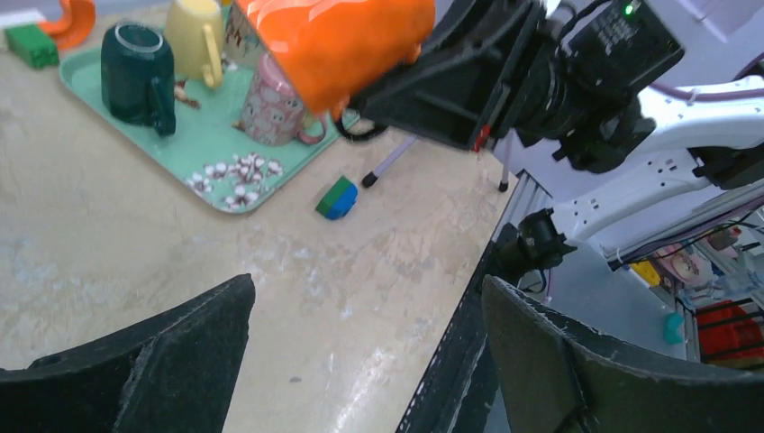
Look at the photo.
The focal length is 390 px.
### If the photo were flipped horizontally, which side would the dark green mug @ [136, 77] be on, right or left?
Right.

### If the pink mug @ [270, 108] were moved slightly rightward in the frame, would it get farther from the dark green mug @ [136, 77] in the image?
Yes.

